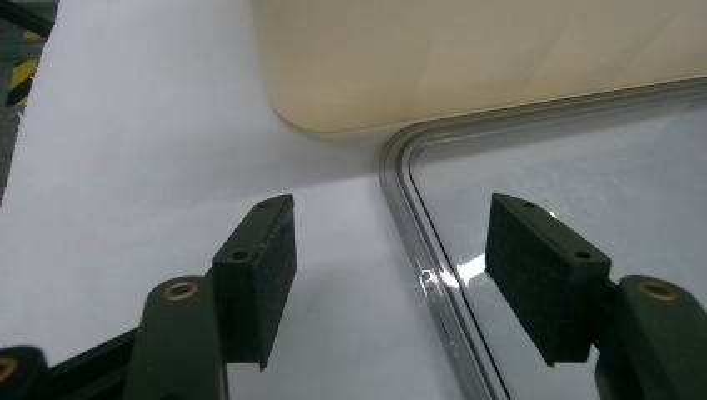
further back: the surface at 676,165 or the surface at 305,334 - The surface at 676,165
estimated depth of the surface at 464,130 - 6.6 inches
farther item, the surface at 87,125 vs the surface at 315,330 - The surface at 87,125
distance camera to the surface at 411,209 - 5.6 inches
